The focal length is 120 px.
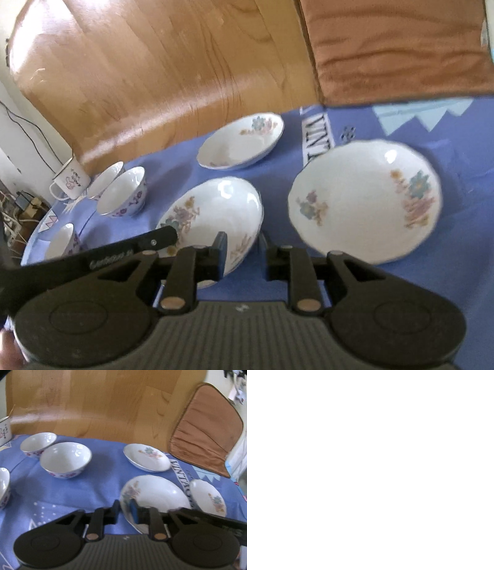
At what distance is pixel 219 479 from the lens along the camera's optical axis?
308 millimetres

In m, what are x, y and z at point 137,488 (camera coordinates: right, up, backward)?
(0.017, -0.020, -0.184)

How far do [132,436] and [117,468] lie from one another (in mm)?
178

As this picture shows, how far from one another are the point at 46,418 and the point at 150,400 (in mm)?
350

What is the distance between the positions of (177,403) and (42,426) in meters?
0.45

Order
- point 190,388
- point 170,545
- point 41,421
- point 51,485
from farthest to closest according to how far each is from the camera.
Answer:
1. point 41,421
2. point 190,388
3. point 51,485
4. point 170,545

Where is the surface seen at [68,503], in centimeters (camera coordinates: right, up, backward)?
(-8.1, -4.0, -14.4)

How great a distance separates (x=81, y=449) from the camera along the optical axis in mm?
192

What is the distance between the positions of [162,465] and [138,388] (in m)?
0.23

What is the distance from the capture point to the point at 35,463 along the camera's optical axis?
7.08 inches

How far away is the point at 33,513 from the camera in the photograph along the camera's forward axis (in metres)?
0.12

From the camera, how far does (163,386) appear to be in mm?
248

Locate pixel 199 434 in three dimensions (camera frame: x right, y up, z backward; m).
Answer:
(0.268, 0.149, -0.335)

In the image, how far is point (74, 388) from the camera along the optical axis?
0.799 ft

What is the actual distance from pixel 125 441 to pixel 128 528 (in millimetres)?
287

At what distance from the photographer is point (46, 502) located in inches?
5.30

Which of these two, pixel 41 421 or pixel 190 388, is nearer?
pixel 190 388

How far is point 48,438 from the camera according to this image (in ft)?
0.68

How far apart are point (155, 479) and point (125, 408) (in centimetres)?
23.9

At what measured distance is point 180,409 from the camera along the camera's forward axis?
29.5 centimetres

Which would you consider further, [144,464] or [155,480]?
[144,464]

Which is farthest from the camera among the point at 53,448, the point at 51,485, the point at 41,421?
the point at 41,421

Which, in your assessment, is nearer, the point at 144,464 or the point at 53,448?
the point at 53,448
